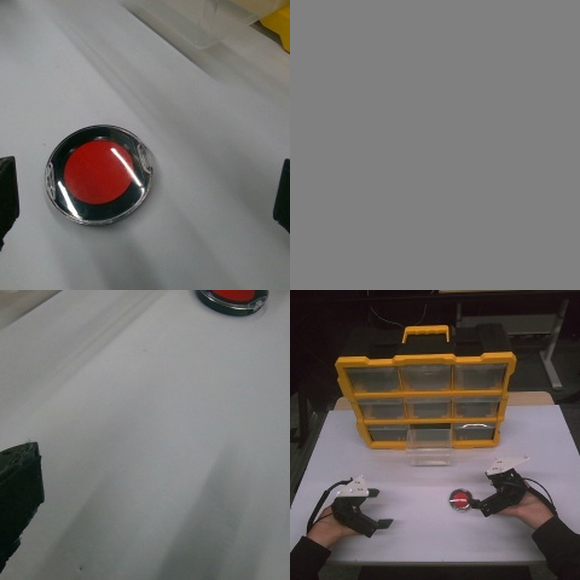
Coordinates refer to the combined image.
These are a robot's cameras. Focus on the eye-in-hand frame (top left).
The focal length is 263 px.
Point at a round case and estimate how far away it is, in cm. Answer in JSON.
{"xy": [98, 175], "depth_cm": 14.8}
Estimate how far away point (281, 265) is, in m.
0.125
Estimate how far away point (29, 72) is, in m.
0.209
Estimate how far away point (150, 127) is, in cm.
17.1
